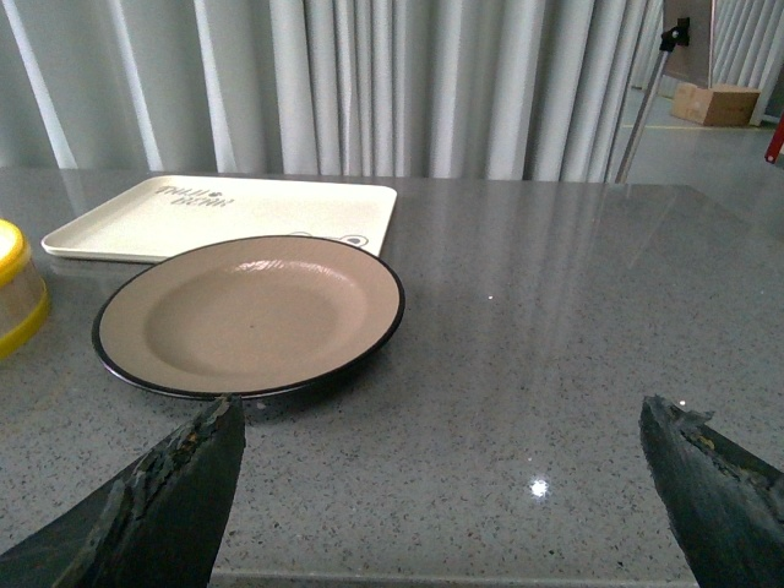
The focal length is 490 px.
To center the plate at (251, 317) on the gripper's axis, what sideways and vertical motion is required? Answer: left 12.5 centimeters, down 14.4 centimeters
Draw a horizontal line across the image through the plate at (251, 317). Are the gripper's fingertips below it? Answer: yes
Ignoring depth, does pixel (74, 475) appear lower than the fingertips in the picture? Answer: yes
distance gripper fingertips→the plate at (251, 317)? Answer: approx. 32.6 centimeters
